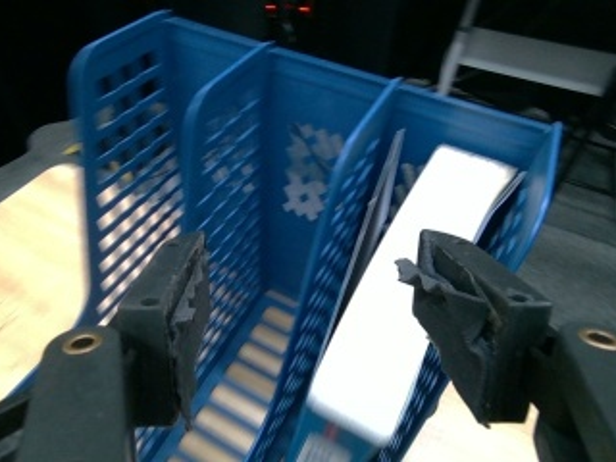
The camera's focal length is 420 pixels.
How much is the distance from pixel (x=268, y=312) to the rack at (x=129, y=87)? Roughly is fine.
25 cm
Along the optical axis, what's the offset from pixel (x=274, y=97) to pixel (x=268, y=312)? Roughly is fine.
15 cm
does the rack at (x=129, y=87) sit further than 20 cm away from the lens
True or false?
true
How much extra distance from the camera does pixel (x=118, y=172) have compared with pixel (x=197, y=133)? Roughly is fine.
7 cm
What's the length of the vector from pixel (x=197, y=133) to pixel (x=97, y=158)? Roughly is fine.
9 cm
Pixel (x=8, y=87) is less than 70 cm from camera, true? True or false?
false
